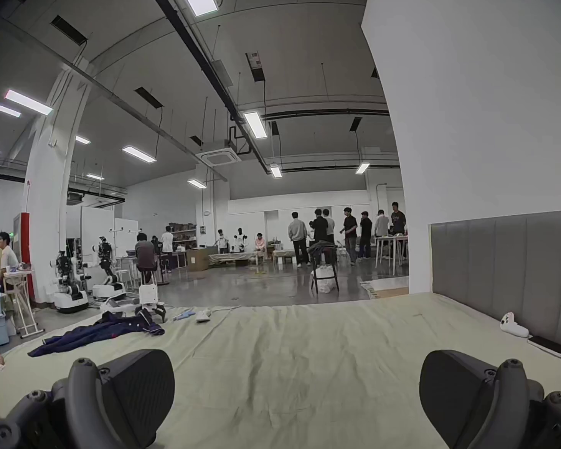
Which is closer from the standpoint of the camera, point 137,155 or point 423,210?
point 423,210

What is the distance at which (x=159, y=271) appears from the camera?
5.219 m

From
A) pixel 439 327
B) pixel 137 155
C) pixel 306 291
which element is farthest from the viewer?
pixel 137 155

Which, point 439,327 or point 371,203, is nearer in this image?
point 439,327

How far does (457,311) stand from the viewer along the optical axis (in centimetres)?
64.1

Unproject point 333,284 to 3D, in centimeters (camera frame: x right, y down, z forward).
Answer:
(80.9, 90.6, 316.9)

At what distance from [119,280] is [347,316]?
4.485 meters

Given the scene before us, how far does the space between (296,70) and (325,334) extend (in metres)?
6.242

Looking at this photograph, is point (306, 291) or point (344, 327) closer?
point (344, 327)

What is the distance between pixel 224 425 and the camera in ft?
0.917

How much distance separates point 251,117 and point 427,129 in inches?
156.97

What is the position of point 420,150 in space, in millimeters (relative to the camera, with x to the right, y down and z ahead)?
(882, -504, 1170)

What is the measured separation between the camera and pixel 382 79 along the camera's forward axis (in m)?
1.576

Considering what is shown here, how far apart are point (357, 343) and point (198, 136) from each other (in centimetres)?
837.3

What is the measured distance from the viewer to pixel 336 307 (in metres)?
0.959

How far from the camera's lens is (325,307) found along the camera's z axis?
0.987m

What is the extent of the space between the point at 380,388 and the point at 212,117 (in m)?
7.726

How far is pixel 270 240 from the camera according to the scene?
7.776 m

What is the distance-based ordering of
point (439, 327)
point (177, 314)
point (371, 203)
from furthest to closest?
point (371, 203), point (177, 314), point (439, 327)

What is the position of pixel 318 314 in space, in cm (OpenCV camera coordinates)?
(16.5, 39.7, 89.6)

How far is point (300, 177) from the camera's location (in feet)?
26.966

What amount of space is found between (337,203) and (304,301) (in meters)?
5.432

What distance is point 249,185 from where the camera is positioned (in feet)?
27.507
